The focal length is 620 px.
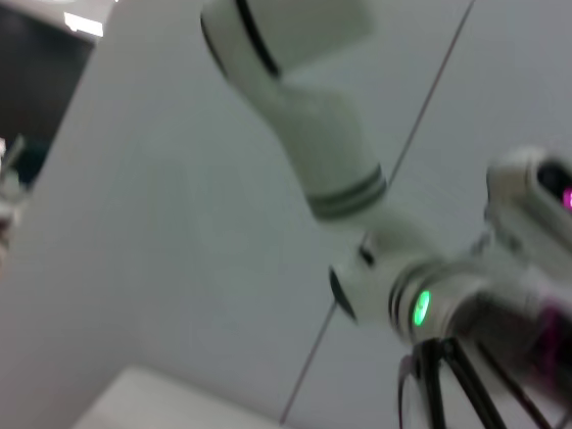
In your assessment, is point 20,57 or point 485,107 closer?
point 485,107

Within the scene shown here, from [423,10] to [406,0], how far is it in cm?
2.4

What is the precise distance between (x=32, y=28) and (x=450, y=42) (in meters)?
2.642

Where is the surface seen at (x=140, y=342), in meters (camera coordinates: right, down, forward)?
(-0.175, 0.154, 0.746)

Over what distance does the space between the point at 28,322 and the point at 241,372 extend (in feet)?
0.855

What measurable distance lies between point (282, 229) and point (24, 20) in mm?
2635

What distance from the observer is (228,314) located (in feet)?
2.460

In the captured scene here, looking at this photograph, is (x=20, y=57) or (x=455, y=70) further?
(x=20, y=57)

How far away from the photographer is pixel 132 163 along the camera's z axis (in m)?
0.736

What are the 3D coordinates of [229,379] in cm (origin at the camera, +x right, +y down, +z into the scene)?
(-6.9, 20.1, 75.4)

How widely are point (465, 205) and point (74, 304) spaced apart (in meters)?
0.488

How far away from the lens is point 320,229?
2.460 feet

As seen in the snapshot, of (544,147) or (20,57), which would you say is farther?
(20,57)

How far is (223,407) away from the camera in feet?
2.330

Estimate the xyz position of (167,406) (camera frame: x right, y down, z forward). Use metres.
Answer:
(-0.123, 0.198, 0.641)

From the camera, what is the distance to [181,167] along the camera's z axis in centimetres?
73.9

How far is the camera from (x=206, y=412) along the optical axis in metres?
0.673

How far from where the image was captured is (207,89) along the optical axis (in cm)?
73.6

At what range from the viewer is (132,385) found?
654mm

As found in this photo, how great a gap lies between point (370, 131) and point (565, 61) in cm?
24.7

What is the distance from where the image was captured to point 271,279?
75.1cm
